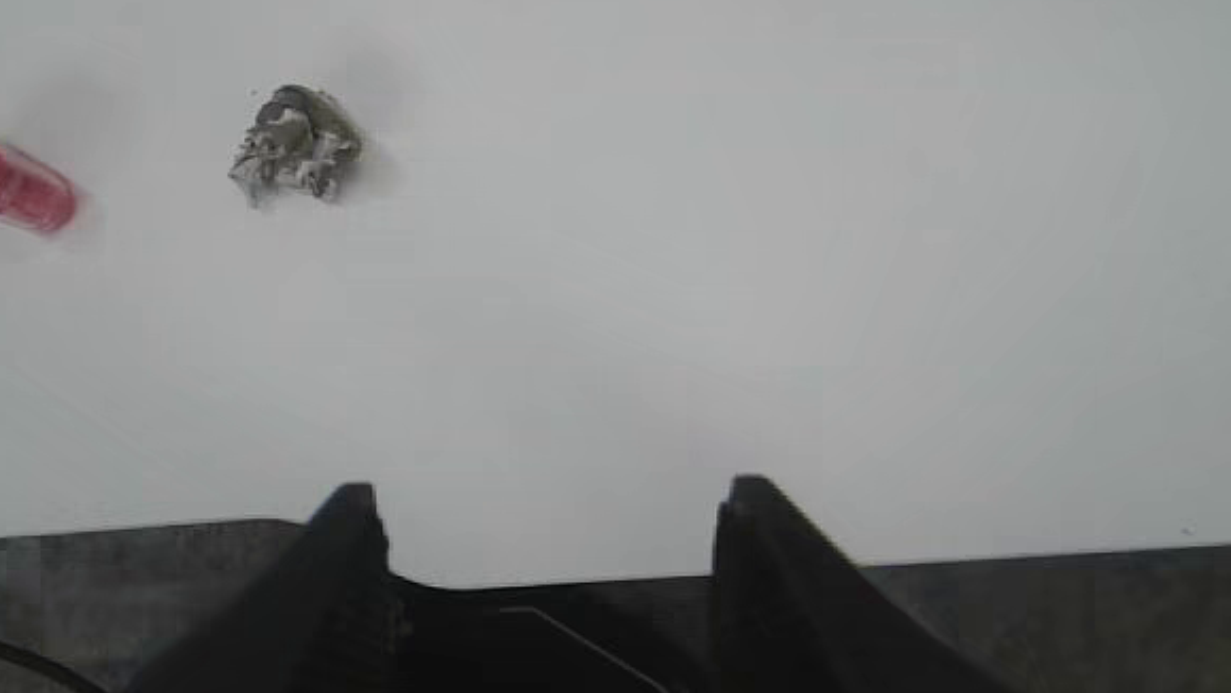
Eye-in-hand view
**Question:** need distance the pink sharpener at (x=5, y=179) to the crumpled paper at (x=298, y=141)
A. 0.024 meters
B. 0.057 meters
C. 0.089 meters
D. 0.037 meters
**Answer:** C

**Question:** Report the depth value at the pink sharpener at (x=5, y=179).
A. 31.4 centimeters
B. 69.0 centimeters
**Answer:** A

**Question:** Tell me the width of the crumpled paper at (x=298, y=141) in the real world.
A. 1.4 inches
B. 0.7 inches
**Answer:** A

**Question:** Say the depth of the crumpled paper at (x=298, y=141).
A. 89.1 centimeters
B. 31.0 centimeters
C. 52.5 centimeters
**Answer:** B

